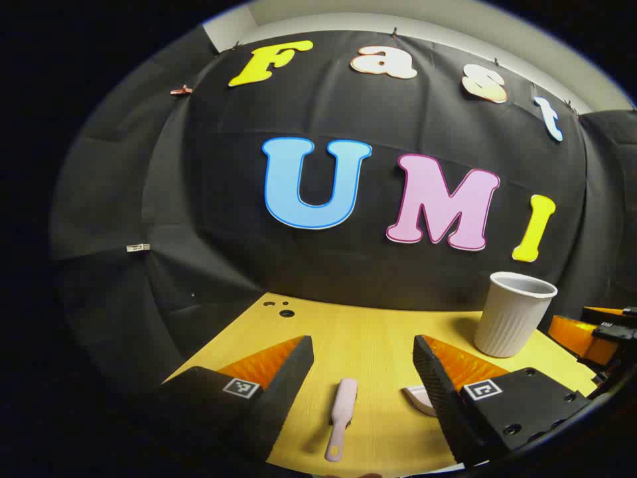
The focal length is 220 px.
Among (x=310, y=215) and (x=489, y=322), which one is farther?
(x=310, y=215)

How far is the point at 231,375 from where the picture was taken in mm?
87

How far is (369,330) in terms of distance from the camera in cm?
59.5

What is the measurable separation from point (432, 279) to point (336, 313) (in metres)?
0.368

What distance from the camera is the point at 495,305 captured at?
37.1cm

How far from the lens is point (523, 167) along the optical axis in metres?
0.441

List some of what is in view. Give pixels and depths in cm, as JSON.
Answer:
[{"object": "desk", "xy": [367, 332], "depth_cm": 58.8}]

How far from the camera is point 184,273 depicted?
0.675 m

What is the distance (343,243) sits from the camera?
0.680m

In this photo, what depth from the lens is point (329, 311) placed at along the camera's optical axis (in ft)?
2.377

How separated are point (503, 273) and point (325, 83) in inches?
36.83

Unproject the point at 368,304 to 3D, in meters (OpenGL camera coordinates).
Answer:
(0.175, -0.270, -0.720)

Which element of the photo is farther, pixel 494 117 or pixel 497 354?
pixel 494 117

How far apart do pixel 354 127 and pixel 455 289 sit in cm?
72.3

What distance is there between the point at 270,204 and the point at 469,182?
0.654 metres

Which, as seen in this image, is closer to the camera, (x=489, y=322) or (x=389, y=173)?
(x=489, y=322)

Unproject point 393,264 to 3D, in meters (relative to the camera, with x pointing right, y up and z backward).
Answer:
(0.243, -0.096, -0.659)

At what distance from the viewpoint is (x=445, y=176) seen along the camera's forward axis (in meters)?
0.541
